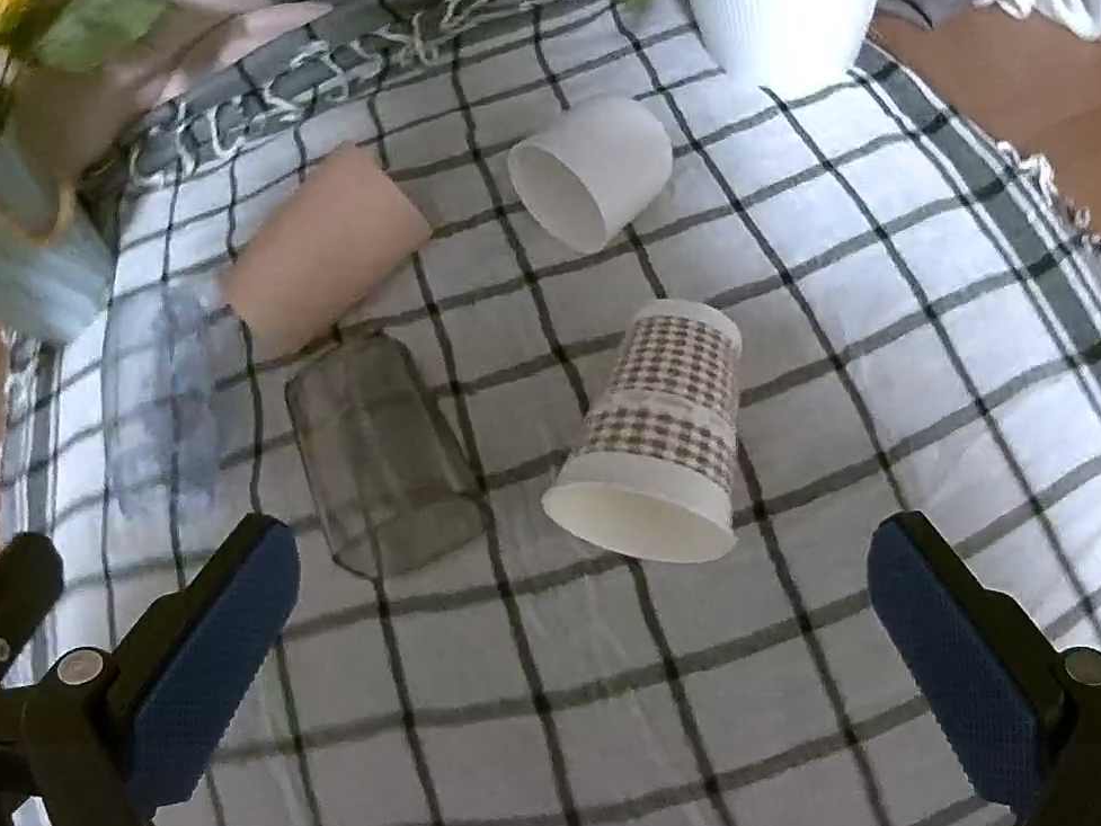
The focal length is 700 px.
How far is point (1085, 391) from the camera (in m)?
0.273
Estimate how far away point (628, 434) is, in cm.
24.6
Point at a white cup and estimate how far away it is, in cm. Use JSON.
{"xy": [600, 162], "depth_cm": 32.8}
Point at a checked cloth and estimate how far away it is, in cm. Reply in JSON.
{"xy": [536, 767], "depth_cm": 24.3}
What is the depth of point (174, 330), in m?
0.395
